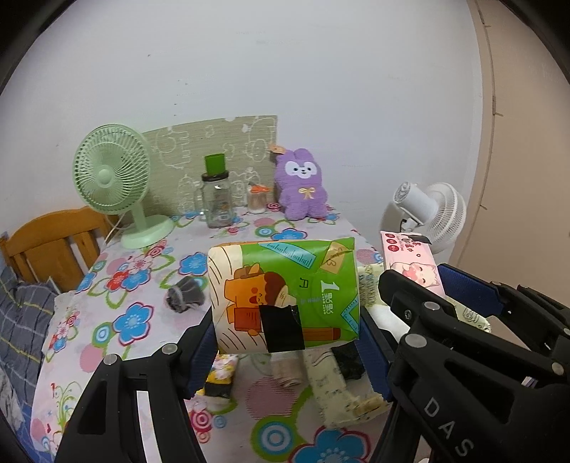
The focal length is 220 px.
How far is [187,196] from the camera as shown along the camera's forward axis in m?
0.624

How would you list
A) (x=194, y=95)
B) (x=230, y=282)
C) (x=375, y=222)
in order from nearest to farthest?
(x=230, y=282)
(x=194, y=95)
(x=375, y=222)

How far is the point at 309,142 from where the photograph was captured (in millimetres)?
628

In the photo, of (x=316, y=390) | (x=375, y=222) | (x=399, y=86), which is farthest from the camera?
(x=375, y=222)

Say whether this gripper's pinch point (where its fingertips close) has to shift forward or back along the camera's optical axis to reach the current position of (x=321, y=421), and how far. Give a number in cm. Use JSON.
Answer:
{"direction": "forward", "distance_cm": 5.0}

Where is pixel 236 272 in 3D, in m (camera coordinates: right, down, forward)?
(-0.023, 0.011, 0.095)

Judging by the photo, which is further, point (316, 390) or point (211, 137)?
point (211, 137)

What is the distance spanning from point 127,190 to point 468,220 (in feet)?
4.735

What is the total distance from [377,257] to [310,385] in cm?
31.1

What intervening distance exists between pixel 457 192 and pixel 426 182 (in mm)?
252

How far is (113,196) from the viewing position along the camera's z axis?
360mm

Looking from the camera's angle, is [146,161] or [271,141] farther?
[271,141]

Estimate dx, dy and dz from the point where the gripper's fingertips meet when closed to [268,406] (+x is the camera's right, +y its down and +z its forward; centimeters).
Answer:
(-2.1, 14.1, 6.8)

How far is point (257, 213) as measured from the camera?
627 mm

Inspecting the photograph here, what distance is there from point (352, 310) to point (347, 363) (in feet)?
0.500

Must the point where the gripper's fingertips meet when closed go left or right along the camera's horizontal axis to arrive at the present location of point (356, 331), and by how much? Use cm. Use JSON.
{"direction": "right", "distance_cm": 3.4}

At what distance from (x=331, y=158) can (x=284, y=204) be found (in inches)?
9.89

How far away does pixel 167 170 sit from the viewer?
565mm

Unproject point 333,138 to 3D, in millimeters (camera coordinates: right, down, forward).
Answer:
(150, -358, 635)

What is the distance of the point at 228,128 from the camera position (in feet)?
1.805

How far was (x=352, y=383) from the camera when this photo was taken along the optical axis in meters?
0.213

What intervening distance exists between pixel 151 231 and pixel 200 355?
540mm

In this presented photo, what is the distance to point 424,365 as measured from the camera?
4.3 centimetres

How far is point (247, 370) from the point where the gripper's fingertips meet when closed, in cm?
16.5

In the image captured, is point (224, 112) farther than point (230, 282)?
Yes

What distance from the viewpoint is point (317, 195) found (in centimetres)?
57.8

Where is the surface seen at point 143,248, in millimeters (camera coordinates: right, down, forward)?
(-369, -2, 476)
